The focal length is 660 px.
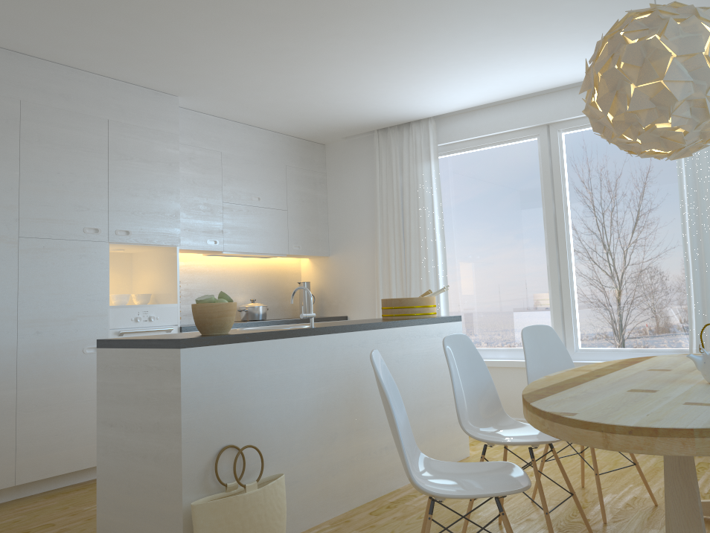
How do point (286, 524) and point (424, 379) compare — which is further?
point (424, 379)

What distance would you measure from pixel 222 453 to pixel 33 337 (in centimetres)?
187

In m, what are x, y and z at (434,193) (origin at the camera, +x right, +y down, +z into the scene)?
(0.71, -0.66, 5.86)

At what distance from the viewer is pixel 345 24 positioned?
3.82 meters

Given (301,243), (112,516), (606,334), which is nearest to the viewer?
(112,516)

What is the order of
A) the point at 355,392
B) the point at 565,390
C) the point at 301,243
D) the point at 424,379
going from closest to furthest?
the point at 565,390
the point at 355,392
the point at 424,379
the point at 301,243

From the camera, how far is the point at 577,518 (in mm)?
3197

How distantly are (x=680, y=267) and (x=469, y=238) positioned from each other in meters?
1.72

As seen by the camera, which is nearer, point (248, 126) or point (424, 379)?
point (424, 379)

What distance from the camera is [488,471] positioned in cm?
233

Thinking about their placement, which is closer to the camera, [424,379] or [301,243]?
[424,379]

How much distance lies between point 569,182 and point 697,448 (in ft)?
13.0

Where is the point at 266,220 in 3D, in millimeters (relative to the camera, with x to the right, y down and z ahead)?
(-801, -417, 5975)

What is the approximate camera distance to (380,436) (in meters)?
3.74

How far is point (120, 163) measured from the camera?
457 cm

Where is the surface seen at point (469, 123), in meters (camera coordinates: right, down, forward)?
(1.01, -1.26, 5.73)

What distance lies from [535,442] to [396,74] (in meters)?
2.95

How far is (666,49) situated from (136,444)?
2.62 meters

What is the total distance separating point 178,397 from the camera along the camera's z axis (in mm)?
2686

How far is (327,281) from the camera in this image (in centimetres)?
666

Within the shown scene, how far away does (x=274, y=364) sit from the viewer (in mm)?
3113

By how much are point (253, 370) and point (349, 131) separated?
3703 millimetres

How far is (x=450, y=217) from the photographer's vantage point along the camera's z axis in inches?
234
